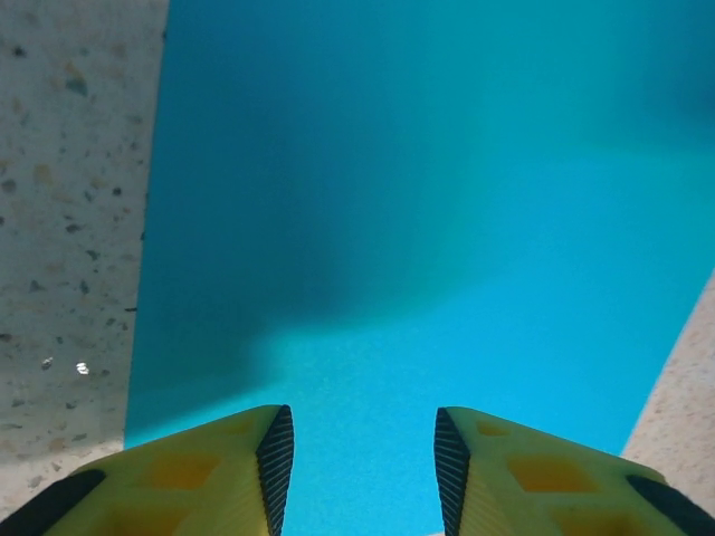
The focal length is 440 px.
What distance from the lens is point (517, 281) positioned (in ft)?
0.41

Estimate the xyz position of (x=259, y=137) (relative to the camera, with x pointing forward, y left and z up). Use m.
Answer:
(0.083, 0.019, 0.025)

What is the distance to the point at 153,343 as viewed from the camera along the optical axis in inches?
3.50

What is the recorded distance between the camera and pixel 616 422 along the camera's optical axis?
0.18 meters

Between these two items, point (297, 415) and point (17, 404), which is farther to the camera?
point (297, 415)

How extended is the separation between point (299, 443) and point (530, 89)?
106 millimetres

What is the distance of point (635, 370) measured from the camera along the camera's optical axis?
0.558ft

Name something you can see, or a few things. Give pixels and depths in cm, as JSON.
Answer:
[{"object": "table", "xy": [66, 223], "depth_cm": 7.5}, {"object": "sheet", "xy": [425, 223], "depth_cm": 10.5}]

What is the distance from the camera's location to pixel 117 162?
0.07 metres

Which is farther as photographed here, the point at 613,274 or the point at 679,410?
the point at 679,410

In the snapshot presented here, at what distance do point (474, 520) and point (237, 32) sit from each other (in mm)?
89

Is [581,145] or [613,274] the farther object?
[613,274]

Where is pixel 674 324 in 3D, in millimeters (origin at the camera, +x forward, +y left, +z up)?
(170, -125, -22)

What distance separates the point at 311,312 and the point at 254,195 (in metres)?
0.03

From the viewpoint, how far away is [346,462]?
124 millimetres

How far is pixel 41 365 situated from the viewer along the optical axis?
8.1 centimetres

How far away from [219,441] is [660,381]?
18.8 centimetres

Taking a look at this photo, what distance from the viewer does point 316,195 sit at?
0.301 feet
